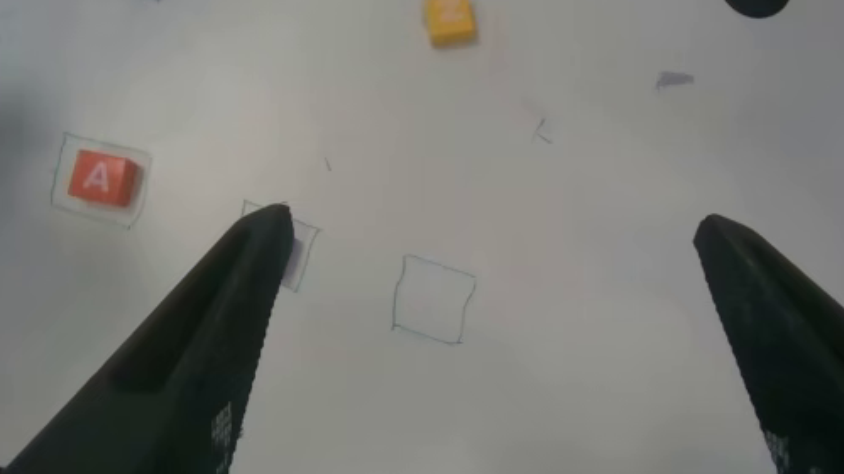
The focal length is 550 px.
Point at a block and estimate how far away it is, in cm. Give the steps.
Position in the image: (449, 11)
Edges: (427, 22), (472, 13)
Span in pixels = sqrt((472 - 427)**2 + (22 - 13)**2) = 46 px
True span ~ 3.1 cm
Distance from the camera = focal length * true span / span in pixels = 550 * 3.1 / 46 = 37.1 cm
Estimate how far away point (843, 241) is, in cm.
39.3
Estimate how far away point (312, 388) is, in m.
0.35
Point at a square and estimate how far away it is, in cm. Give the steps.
Position in the image: (433, 288)
Edges: (423, 335), (441, 265)
Span in pixels = sqrt((441 - 423)**2 + (335 - 265)**2) = 72 px
True span ~ 4.8 cm
Distance from the camera = focal length * true span / span in pixels = 550 * 4.8 / 72 = 36.7 cm
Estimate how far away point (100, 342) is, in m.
0.34
